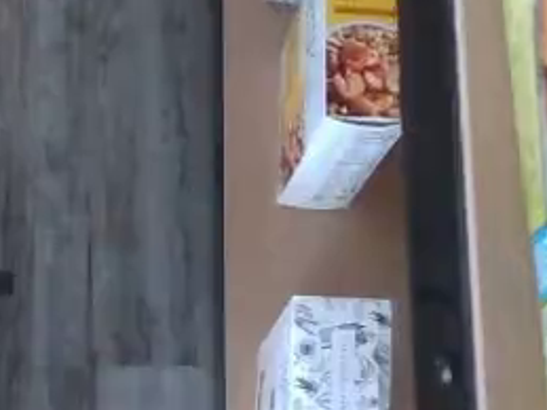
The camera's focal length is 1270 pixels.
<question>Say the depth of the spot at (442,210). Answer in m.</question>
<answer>0.380 meters</answer>
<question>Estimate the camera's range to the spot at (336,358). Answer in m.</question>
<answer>0.811 meters</answer>
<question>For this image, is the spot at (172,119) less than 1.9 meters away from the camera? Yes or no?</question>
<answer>Yes</answer>
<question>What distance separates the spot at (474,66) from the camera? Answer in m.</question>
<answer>0.363 meters</answer>
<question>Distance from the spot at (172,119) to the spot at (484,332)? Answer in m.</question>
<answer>0.799 meters</answer>
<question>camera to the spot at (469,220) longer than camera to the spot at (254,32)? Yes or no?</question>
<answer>No</answer>
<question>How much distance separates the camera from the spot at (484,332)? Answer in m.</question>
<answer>0.340 meters</answer>
